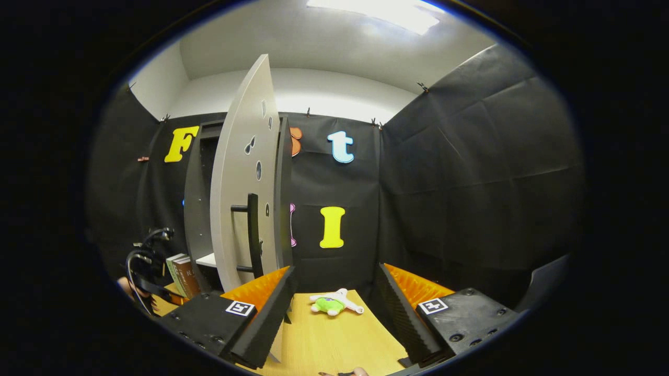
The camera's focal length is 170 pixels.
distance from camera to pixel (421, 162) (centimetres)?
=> 77.6 centimetres.
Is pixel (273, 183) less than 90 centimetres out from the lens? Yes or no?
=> Yes.
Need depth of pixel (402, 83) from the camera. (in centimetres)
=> About 159.2 centimetres.
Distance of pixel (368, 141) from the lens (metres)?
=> Roughly 1.169 metres from the viewpoint.
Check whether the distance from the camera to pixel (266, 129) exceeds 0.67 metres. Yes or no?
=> No.
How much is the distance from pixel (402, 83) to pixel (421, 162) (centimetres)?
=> About 166.6 centimetres, straight-line.
